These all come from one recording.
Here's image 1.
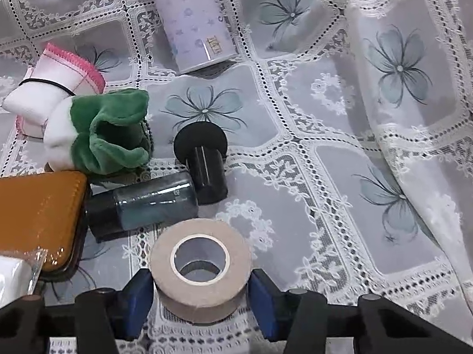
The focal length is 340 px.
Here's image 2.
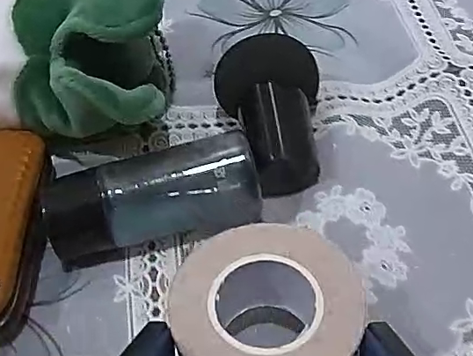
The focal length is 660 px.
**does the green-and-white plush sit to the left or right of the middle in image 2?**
left

